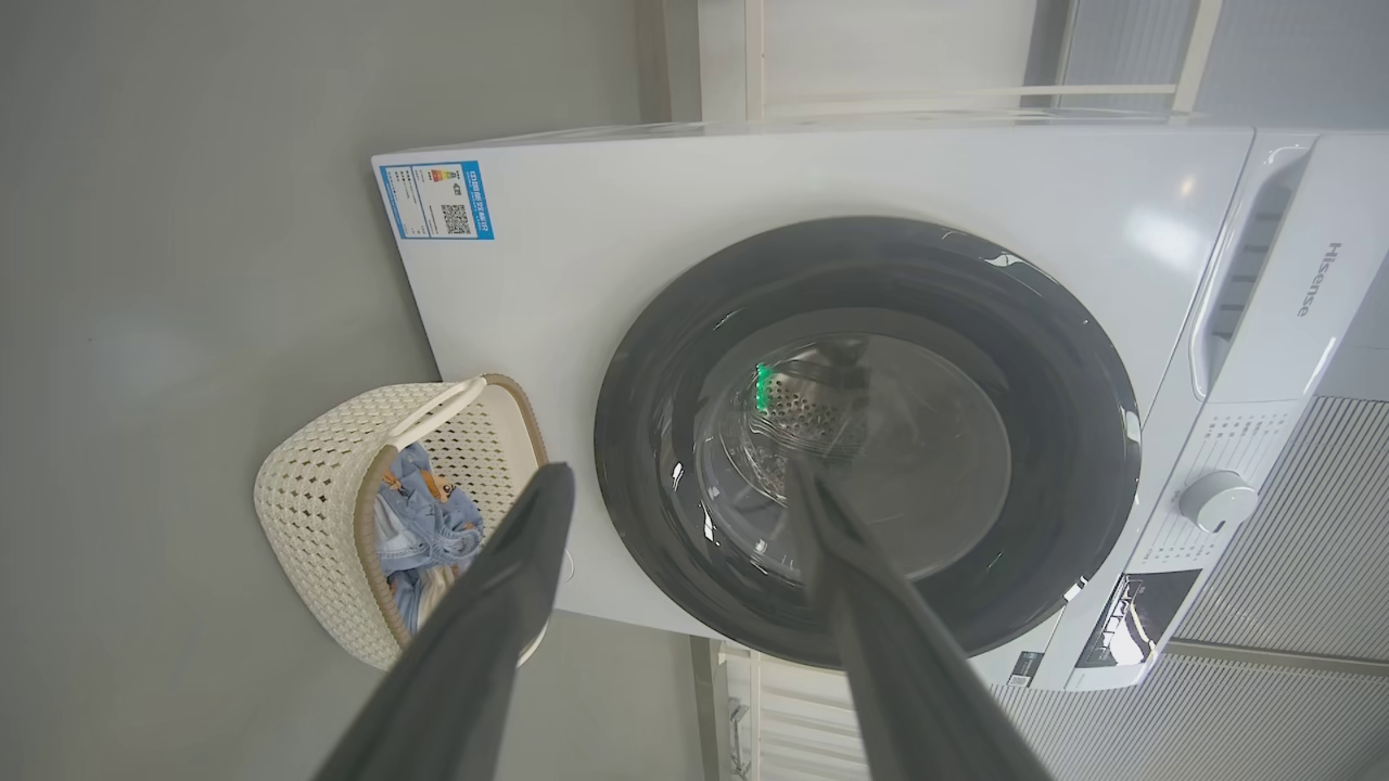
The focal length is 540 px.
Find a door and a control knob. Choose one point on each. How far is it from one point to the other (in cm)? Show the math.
Door: at (651, 433), depth ≈ 50.6 cm
Control knob: at (1214, 502), depth ≈ 43.3 cm
Difference across the image ≈ 47.6 cm
Depth difference = 50.6 - 43.3 = 7.3 cm
Total distance = √(difference across the image² + depth difference²) = √(47.6² + 7.3²) = 48.2 cm
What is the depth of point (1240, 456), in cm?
42.6
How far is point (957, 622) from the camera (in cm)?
52.5
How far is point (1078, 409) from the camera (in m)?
0.407
